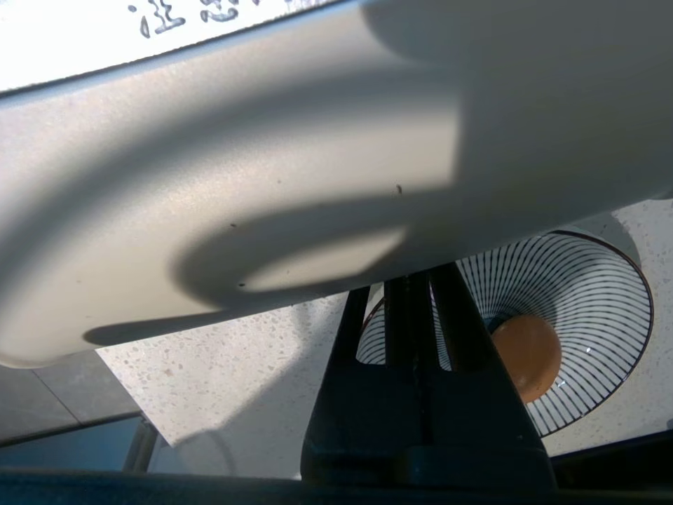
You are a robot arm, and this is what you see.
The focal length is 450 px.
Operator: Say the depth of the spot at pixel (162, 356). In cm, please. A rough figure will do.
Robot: Around 29 cm.
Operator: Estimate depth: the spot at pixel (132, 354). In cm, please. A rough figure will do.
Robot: 28 cm from the camera.
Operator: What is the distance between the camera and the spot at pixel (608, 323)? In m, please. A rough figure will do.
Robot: Around 0.26 m.
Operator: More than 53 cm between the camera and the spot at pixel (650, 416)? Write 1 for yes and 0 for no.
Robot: 0
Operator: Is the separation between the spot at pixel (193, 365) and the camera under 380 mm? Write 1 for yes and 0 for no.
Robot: 1
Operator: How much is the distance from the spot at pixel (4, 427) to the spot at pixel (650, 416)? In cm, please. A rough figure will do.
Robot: Around 184 cm.
